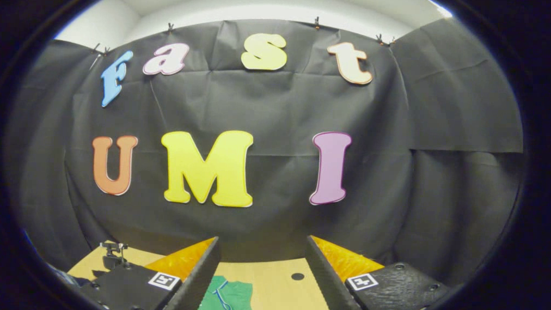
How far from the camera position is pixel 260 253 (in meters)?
0.644

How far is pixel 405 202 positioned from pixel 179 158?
1069 mm

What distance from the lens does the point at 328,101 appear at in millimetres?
656

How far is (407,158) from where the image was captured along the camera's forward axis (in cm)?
68.5

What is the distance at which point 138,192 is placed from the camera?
1.685 ft

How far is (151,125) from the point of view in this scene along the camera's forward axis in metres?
0.544

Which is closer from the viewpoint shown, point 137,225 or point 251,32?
point 137,225

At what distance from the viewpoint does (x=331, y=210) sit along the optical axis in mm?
657

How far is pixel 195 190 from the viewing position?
568 millimetres

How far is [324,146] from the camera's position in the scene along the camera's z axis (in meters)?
0.632

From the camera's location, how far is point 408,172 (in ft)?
2.239

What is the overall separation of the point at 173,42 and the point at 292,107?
0.698 meters

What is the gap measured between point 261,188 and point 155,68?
0.753m

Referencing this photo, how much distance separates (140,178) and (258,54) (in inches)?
29.43

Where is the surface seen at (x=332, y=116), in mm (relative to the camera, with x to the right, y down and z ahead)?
(226, -174, 649)

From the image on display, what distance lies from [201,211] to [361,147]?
695 millimetres

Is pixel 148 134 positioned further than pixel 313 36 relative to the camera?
No

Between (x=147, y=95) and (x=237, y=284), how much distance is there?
3.066ft

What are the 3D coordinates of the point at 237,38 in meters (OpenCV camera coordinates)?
(-0.157, -0.598, 0.607)

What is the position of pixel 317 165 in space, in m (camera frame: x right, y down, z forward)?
(0.156, 0.045, 0.628)
